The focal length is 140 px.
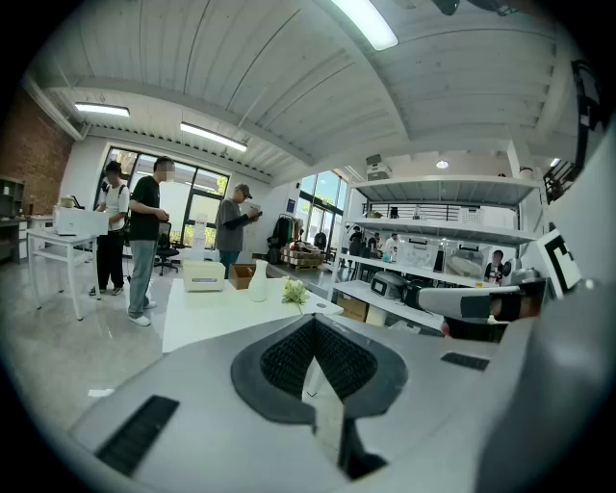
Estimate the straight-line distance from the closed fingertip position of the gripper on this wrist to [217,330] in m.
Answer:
0.481

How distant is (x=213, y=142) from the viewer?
8.031ft

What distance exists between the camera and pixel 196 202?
320.1 cm

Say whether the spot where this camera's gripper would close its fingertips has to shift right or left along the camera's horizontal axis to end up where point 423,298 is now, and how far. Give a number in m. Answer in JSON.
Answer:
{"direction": "right", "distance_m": 0.111}

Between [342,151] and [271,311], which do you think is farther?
[342,151]

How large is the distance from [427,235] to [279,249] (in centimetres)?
355.4

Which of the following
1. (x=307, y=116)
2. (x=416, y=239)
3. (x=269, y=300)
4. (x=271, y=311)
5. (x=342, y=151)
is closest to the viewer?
(x=271, y=311)

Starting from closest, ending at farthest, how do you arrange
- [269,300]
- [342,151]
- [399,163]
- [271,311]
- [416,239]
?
1. [271,311]
2. [269,300]
3. [416,239]
4. [342,151]
5. [399,163]

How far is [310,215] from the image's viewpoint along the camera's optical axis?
5891 millimetres

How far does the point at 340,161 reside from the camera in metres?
2.419

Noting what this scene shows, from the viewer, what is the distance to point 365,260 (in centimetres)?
138.9

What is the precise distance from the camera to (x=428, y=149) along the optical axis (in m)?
1.402

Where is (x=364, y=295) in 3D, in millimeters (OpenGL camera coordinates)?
(555, -528, -1403)

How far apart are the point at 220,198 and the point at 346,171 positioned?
5817 mm

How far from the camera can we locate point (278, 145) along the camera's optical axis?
7.530 ft

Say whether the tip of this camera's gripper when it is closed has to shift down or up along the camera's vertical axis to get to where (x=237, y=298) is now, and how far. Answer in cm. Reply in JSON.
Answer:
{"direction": "down", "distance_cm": 21.7}

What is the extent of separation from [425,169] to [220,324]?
551.6 centimetres

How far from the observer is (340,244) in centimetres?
163.4

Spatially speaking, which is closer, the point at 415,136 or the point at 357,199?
the point at 415,136

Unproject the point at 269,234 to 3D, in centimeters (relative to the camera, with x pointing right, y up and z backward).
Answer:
(-129.4, 30.2, -441.4)

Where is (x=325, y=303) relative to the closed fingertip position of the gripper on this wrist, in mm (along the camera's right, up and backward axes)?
(81, -297, -701)

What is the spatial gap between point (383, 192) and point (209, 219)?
13.525 ft

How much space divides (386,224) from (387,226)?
141mm

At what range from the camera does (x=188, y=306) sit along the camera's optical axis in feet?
1.472

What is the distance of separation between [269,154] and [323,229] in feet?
13.774

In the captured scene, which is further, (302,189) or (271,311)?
(302,189)

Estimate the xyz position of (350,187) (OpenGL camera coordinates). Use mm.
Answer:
(476, 674, -1621)
